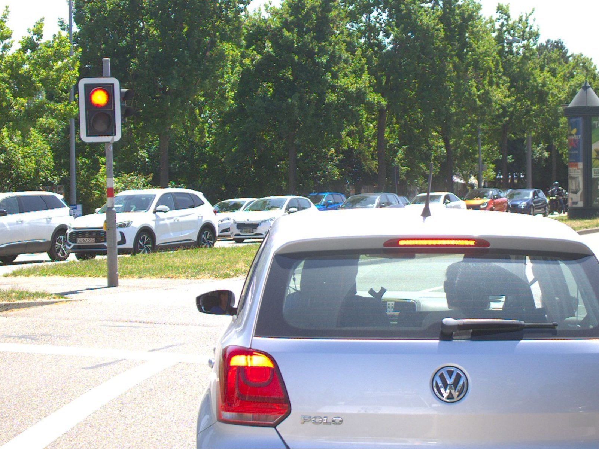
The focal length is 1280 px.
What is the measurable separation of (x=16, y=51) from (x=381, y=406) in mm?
34498

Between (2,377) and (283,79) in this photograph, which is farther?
(283,79)

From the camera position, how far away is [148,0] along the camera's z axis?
44.2 meters

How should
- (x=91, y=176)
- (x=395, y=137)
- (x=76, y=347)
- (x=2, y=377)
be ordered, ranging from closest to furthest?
(x=2, y=377) → (x=76, y=347) → (x=91, y=176) → (x=395, y=137)

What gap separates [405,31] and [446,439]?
5545 cm

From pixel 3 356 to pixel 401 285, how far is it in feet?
27.9

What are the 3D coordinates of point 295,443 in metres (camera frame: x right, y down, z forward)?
(-0.01, 0.68, 4.03)

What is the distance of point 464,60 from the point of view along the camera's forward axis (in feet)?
209

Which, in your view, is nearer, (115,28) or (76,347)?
(76,347)

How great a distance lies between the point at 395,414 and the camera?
13.1ft

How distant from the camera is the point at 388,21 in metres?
65.1

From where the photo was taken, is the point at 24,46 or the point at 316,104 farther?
the point at 316,104

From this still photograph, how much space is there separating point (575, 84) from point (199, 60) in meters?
41.0

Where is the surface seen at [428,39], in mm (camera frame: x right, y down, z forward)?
(6011, -8543, 59712)

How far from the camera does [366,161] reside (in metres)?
79.5

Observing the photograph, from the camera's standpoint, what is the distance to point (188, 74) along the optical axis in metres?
44.1

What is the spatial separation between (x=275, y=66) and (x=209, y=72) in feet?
31.2

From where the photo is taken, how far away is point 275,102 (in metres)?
52.8

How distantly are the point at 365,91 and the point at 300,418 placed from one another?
5142 cm

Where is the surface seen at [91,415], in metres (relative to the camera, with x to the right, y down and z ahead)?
(-1.45, 1.32, 8.91)

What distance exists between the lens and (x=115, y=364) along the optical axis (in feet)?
37.7

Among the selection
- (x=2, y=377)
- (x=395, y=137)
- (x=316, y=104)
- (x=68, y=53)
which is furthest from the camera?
(x=395, y=137)

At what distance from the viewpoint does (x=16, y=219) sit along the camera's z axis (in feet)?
93.4
